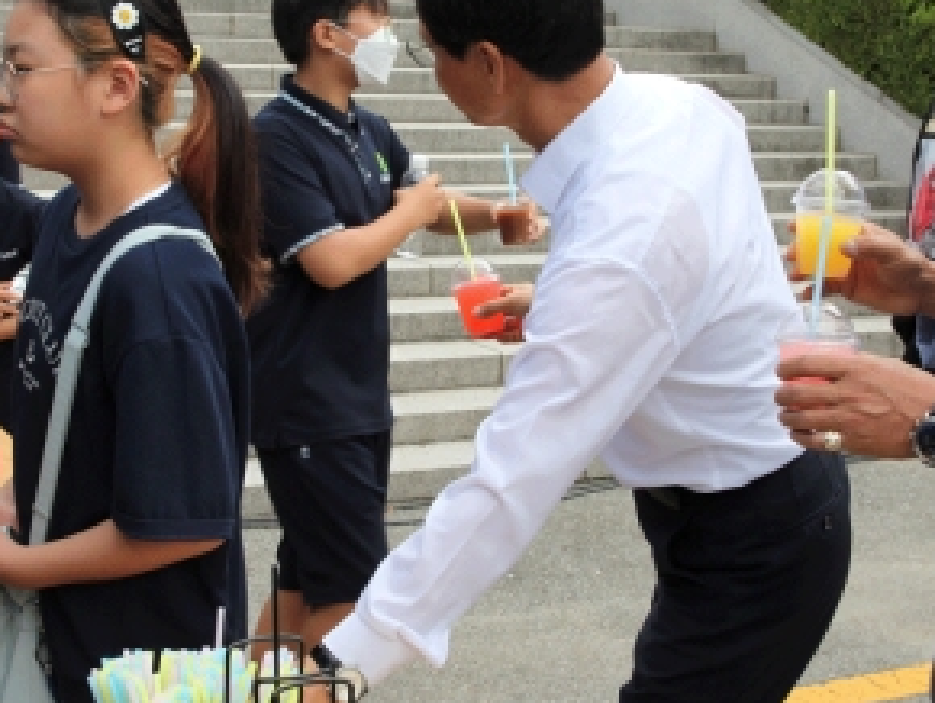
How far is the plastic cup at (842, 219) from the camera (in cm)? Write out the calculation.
Endpoints: (838, 168), (838, 281)
True size ≈ 18.2 cm
Size in the image = 281 - 168 = 113 px
Focal length ≈ 1520 px
Depth = focal length * true size / size in the image = 1520 * 18.2 / 113 = 244.8 cm
